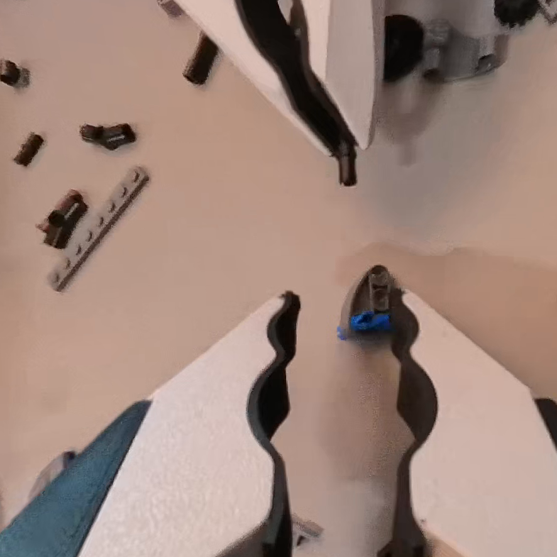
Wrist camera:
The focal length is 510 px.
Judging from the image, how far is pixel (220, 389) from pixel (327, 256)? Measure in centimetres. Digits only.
9.5
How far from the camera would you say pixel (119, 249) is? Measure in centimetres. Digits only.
22.9
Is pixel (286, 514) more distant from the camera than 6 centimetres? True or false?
true
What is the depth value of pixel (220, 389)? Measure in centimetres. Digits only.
9.6
